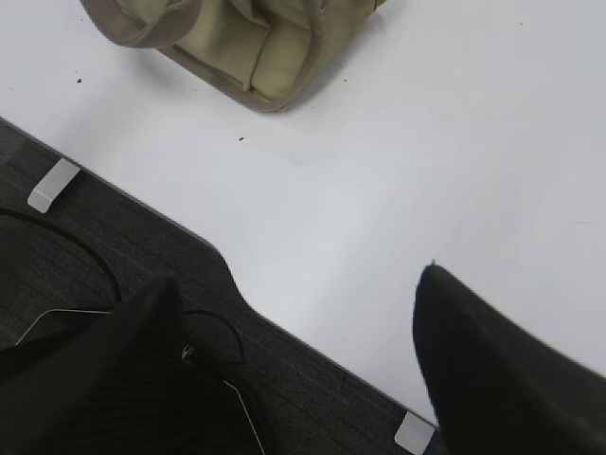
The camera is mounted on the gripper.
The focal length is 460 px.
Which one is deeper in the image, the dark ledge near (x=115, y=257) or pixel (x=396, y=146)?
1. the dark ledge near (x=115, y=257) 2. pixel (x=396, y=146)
1. the dark ledge near (x=115, y=257)
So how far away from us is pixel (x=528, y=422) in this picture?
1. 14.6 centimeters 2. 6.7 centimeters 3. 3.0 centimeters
2. 6.7 centimeters
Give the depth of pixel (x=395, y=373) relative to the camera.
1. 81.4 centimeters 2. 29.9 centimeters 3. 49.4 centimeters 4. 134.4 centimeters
2. 29.9 centimeters
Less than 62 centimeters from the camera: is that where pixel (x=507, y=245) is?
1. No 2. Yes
2. Yes
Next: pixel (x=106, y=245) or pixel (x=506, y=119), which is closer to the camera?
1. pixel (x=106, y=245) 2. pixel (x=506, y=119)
2. pixel (x=506, y=119)
